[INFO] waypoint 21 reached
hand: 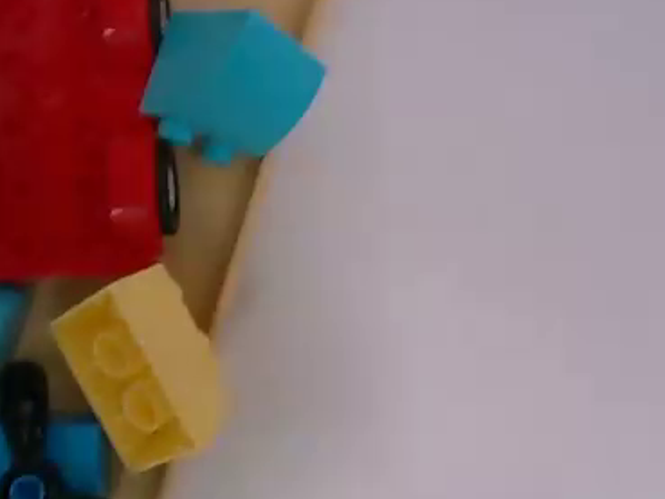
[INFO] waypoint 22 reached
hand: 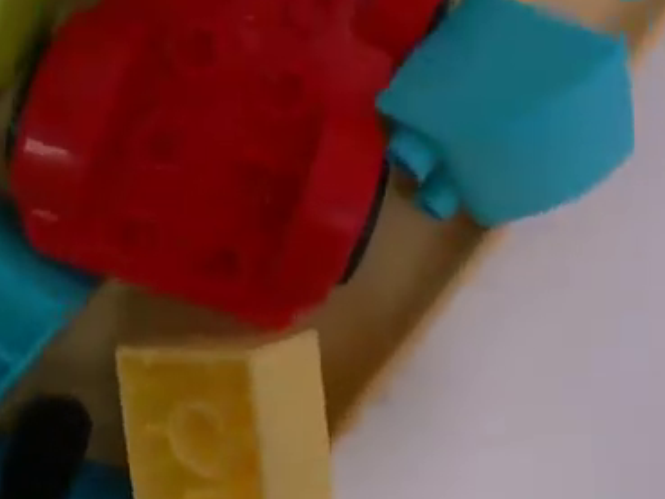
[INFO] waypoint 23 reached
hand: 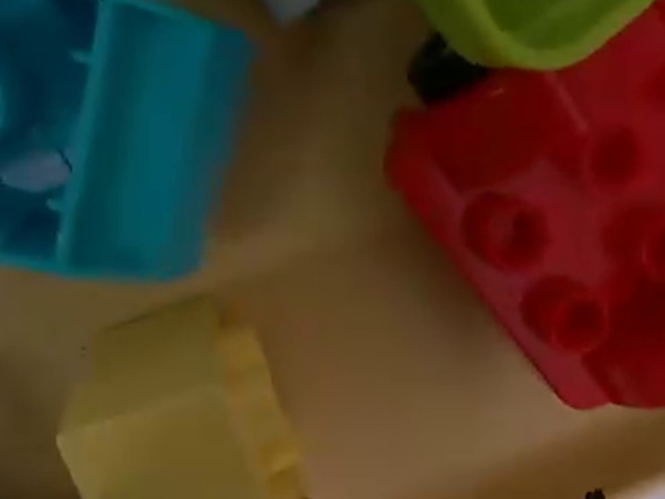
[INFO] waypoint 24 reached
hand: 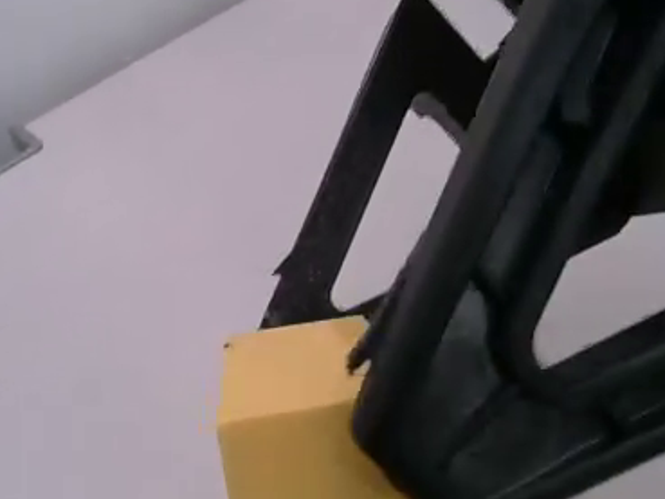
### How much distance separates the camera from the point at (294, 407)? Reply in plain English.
That's 2.4 in.

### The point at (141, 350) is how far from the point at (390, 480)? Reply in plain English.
I'd say 11.2 in.

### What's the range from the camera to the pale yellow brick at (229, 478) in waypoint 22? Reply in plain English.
It's roughly 4.6 in from the lens.

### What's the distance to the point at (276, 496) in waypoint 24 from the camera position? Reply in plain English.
The depth is 2.4 in.

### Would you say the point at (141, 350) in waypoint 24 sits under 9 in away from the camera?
No.

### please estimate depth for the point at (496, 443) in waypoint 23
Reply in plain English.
It's about 4.8 in away.

